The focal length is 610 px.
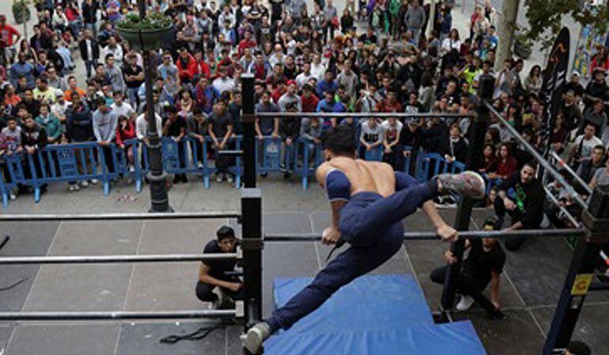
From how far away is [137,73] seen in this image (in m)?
13.2

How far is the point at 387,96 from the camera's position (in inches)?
435

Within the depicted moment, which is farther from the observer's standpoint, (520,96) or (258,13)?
(258,13)

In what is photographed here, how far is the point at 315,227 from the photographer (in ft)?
28.0

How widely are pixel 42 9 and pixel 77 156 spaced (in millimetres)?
10883

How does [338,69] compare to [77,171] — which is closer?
[77,171]

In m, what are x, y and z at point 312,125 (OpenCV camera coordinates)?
(0.13, -0.89, 10.40)

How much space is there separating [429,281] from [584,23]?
624cm

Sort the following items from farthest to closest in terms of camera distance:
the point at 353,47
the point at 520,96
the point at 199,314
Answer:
the point at 353,47 > the point at 520,96 > the point at 199,314

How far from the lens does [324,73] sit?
1284 cm

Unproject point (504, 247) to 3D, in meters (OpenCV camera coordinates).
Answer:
(2.62, 0.91, 7.97)

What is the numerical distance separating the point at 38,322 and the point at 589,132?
8.49 metres

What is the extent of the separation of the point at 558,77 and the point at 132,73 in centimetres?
873

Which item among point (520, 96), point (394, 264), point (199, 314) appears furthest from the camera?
point (520, 96)

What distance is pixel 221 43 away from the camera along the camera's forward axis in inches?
599

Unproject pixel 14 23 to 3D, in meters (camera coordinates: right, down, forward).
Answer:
(-10.94, -5.82, 22.95)

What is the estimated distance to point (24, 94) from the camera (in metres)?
11.2

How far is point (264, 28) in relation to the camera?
17.2 meters

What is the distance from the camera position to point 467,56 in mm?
14750

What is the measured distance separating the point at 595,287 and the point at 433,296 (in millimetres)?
2460

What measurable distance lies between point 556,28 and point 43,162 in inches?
359

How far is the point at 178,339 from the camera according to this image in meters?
6.04

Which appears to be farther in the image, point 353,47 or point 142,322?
point 353,47
